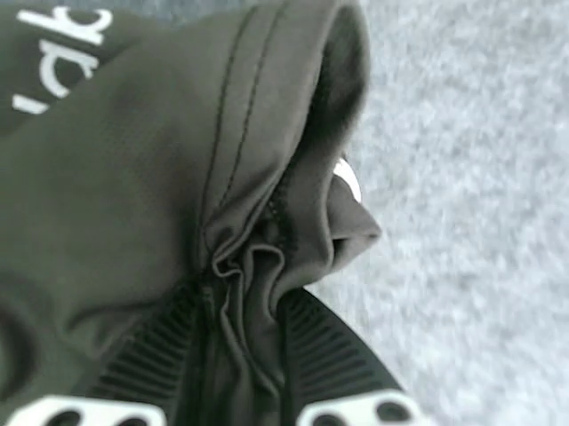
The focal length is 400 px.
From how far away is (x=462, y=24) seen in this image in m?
0.117

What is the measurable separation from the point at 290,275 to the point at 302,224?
17 mm

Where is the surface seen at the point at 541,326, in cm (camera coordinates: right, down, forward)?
(8.3, 3.7, 12.8)

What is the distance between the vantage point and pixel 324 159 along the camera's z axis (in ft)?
0.401

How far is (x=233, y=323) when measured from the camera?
0.423 feet

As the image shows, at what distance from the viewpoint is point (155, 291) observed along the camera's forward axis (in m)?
0.140

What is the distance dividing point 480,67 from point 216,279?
10.4cm

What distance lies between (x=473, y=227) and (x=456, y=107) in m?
0.037

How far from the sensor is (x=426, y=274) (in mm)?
130

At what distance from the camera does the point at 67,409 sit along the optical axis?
72 millimetres

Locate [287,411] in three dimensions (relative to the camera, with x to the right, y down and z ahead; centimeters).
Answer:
(0.2, 4.0, 8.0)

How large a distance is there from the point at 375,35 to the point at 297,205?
5.6 centimetres

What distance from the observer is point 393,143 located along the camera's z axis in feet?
0.409

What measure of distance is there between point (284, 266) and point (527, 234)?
0.246 ft

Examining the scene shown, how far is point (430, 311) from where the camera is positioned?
0.434ft

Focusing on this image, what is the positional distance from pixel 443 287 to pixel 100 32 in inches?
5.40

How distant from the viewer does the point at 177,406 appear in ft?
0.261

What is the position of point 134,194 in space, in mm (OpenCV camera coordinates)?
(-47, -5, 132)
